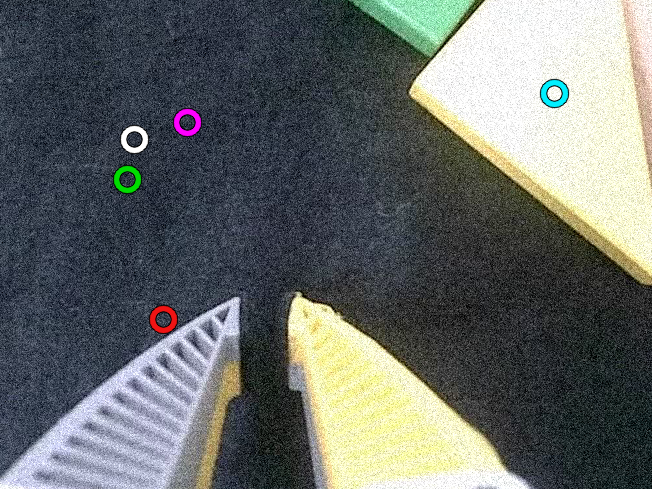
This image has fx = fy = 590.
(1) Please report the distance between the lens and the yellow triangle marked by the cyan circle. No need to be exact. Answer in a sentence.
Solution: The camera is 0.14 meters from the yellow triangle marked by the cyan circle.
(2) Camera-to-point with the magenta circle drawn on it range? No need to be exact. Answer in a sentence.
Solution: I'd say 0.14 meters.
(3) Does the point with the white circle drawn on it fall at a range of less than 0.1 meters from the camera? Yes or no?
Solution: No.
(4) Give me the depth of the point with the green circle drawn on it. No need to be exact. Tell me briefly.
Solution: Roughly 0.14 meters.
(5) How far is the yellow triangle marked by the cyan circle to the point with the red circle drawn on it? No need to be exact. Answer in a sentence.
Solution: That's roughly 0.10 meters.
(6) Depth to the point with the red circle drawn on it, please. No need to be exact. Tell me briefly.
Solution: About 0.14 meters from the camera.
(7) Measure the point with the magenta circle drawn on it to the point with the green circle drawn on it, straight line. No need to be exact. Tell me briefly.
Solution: Best guess: 0.02 meters.
